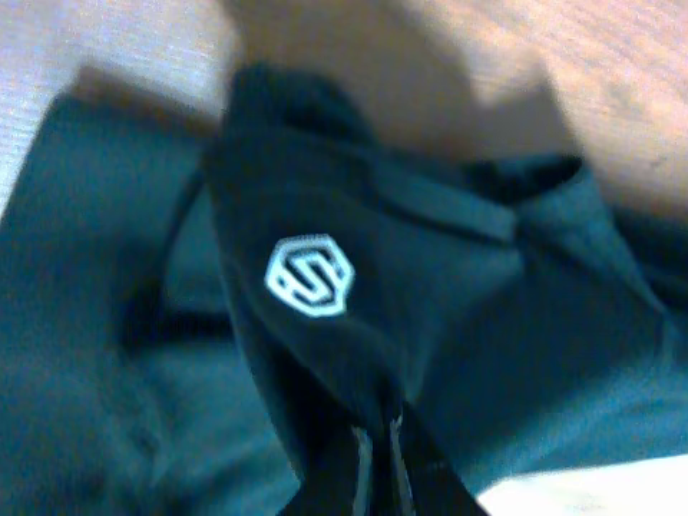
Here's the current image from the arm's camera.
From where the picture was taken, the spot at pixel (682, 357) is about 23.0 centimeters away.
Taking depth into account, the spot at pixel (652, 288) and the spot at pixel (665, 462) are 18.6 centimeters apart.
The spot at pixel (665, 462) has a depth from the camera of 32.6 centimeters.
